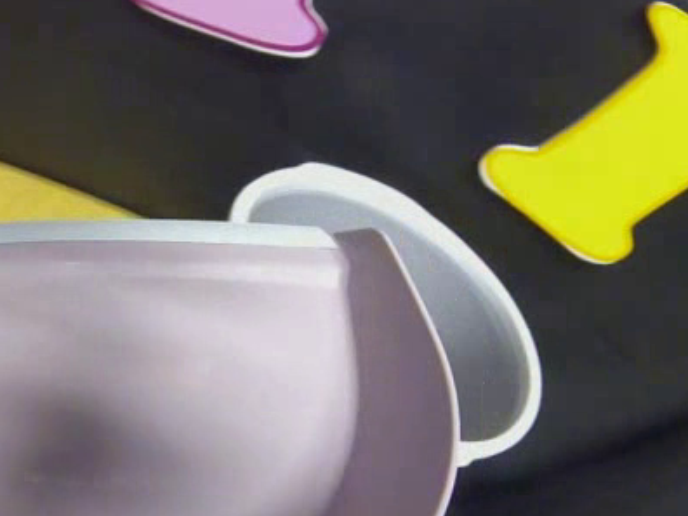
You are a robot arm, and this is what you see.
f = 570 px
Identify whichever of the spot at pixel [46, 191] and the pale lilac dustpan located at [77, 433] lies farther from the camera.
Seen from the camera, of the spot at pixel [46, 191] and the pale lilac dustpan located at [77, 433] the further one is the spot at pixel [46, 191].
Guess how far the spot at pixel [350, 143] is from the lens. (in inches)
Looking through the camera, the spot at pixel [350, 143] is about 18.5 inches away.
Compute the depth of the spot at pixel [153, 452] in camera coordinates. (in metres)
From where the picture was taken, the spot at pixel [153, 452] is about 0.145 metres away.
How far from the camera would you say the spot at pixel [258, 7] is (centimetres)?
From the lens, the spot at pixel [258, 7] is about 38.1 centimetres away.
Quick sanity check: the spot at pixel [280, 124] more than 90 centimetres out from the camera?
No
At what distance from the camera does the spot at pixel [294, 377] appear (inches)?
In camera coordinates, the spot at pixel [294, 377] has a depth of 6.9 inches.
